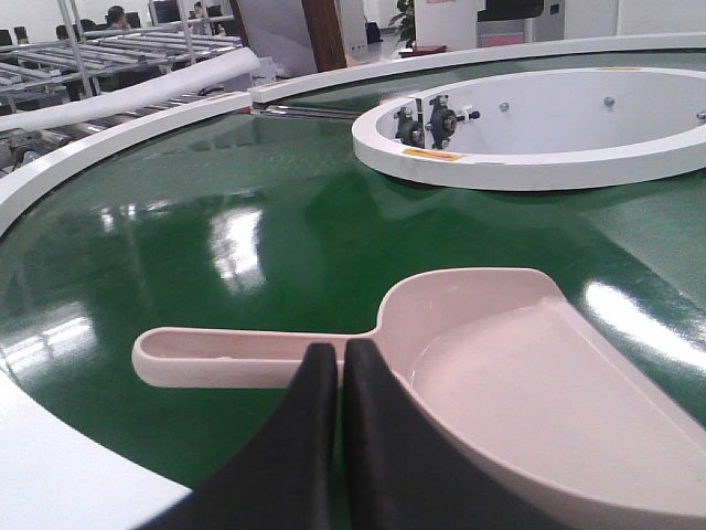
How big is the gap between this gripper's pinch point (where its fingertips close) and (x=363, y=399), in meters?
0.030

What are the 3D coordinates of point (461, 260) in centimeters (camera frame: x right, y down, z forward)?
(11.4, 1.8, 50.8)

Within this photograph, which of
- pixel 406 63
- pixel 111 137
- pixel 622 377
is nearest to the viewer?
pixel 622 377

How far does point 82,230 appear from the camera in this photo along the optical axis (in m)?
0.702

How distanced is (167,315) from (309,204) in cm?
26.4

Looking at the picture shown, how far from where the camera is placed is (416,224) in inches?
23.45

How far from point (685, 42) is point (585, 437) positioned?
147.0 centimetres

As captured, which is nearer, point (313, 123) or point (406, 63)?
point (313, 123)

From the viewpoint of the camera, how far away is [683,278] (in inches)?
16.93

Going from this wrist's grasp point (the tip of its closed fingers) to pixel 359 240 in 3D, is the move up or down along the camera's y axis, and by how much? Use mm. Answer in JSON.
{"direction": "up", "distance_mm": 30}

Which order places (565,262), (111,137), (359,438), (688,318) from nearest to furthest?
(359,438), (688,318), (565,262), (111,137)

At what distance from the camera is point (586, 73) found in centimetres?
108.0

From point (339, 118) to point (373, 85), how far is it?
41.6 centimetres

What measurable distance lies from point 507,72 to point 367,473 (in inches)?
59.64

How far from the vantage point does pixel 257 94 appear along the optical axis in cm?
140.6

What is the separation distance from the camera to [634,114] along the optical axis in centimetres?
103.3

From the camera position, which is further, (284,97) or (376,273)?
(284,97)

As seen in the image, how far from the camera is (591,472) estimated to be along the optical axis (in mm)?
279

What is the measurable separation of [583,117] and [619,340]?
850 mm

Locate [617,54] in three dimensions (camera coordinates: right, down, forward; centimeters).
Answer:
(74.3, -49.8, 147.2)

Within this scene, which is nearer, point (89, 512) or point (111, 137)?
point (89, 512)

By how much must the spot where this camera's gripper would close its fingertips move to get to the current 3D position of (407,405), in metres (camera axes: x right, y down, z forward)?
(0.011, -0.004, -0.033)

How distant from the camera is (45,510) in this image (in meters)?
0.245

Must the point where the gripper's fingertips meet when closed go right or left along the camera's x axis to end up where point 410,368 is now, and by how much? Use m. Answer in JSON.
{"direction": "right", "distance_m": 0.048}

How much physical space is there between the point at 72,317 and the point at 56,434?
0.226 m

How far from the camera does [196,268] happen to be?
0.562 metres

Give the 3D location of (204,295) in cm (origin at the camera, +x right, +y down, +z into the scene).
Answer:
(-12.5, 5.1, 50.6)
